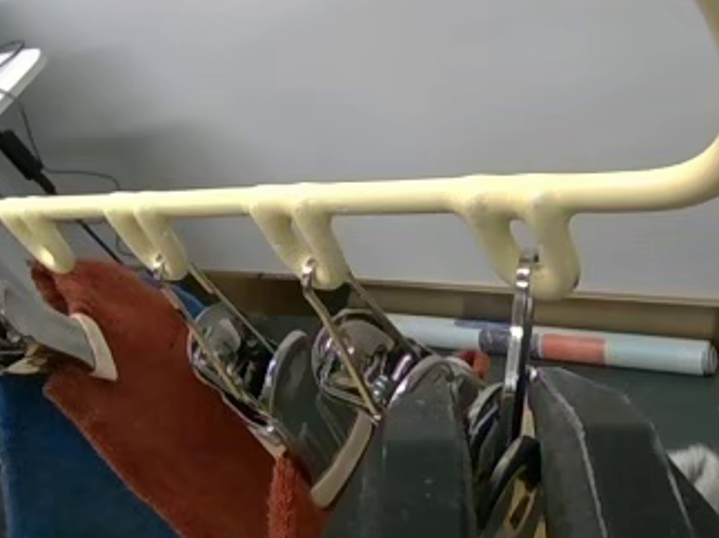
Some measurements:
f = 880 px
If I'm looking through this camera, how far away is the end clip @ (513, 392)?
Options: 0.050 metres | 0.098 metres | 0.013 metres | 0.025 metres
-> 0.098 metres
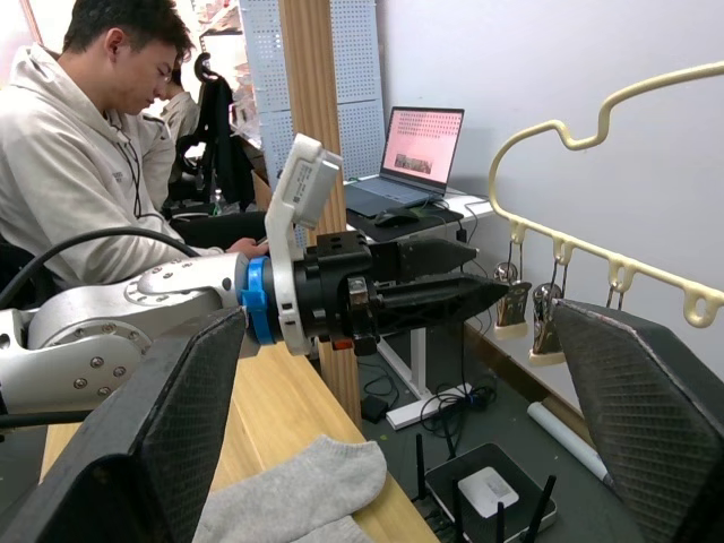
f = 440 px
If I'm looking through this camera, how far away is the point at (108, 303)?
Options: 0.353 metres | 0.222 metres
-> 0.222 metres
